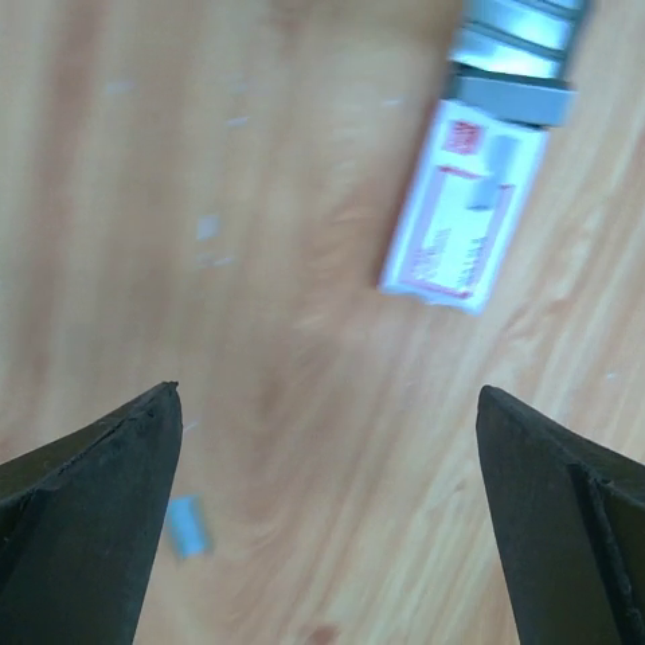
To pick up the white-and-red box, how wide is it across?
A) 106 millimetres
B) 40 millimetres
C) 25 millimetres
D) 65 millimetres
B) 40 millimetres

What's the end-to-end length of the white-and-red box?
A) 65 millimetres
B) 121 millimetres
A) 65 millimetres

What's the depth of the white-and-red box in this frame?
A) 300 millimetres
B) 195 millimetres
B) 195 millimetres

